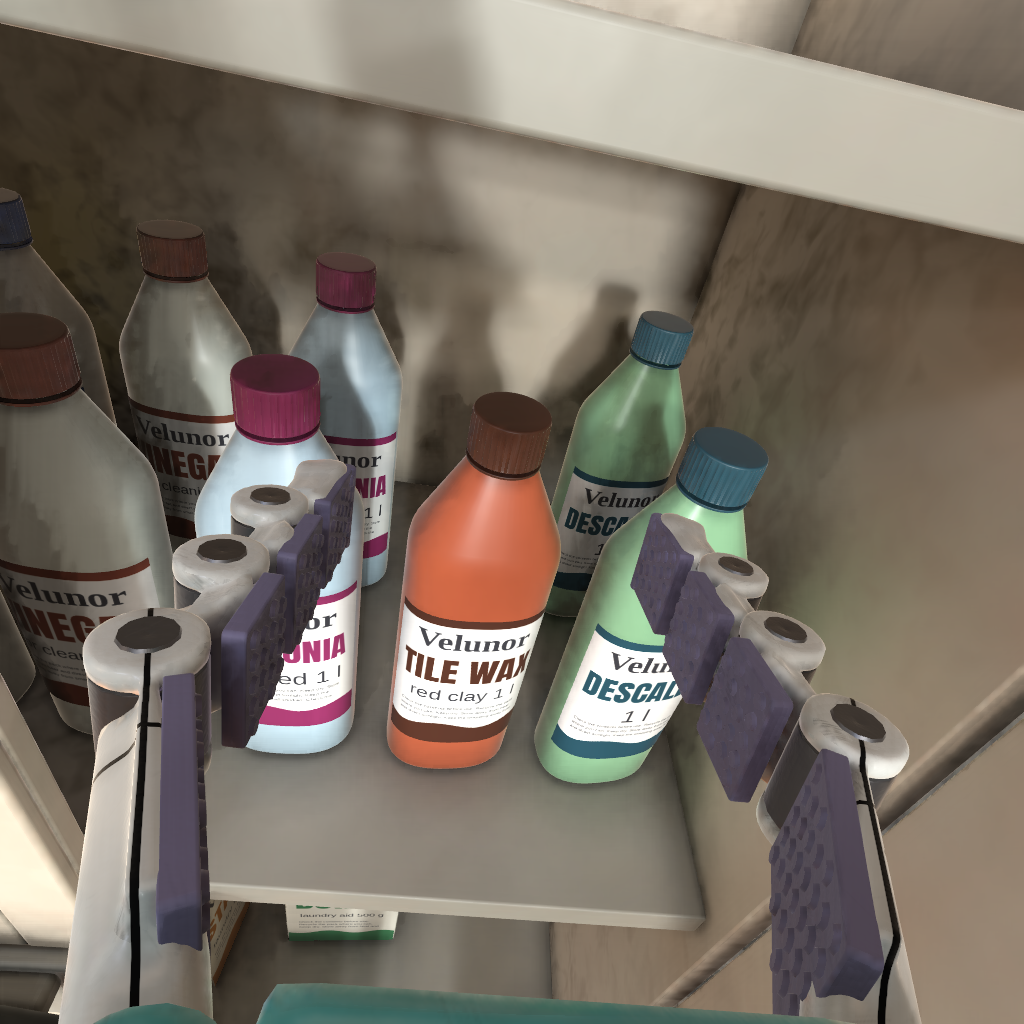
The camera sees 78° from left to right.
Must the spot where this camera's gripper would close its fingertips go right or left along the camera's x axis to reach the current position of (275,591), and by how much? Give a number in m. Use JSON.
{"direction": "left", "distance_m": 0.035}

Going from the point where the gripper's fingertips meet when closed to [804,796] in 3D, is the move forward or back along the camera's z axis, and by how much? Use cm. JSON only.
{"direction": "back", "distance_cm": 6.0}

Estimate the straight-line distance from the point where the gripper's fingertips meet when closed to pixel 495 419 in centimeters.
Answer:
13.2

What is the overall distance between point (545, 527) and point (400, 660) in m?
0.123

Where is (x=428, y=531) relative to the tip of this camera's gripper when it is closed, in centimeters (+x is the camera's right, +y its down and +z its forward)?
(-3.8, -0.1, 15.3)

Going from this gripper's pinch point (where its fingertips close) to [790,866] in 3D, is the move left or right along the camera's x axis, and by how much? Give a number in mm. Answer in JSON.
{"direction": "right", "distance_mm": 40}

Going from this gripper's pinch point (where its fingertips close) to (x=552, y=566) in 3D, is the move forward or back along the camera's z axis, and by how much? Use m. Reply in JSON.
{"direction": "forward", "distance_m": 0.169}

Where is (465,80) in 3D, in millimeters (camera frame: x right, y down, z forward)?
(-9, -80, 117)

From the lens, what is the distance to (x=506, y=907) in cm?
36.4

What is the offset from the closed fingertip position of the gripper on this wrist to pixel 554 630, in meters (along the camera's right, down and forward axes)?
(0.038, 0.090, 0.383)

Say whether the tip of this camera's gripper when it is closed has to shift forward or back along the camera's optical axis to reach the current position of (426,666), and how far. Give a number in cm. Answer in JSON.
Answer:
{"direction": "forward", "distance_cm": 19.9}

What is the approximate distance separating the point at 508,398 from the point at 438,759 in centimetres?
24.7

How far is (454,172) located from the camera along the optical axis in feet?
1.560

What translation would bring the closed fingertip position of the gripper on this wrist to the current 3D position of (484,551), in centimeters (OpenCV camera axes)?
(-1.1, 0.9, 15.0)

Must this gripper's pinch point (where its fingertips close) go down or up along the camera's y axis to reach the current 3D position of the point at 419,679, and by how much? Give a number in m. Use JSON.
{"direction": "down", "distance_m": 0.085}

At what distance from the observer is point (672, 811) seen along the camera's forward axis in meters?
0.426

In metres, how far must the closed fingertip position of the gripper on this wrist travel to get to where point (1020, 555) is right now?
0.184

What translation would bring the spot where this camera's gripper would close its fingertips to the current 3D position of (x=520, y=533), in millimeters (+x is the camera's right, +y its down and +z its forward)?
(7, 0, 150)

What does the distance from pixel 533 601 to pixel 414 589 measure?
0.202 feet

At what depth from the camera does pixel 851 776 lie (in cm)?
8.6
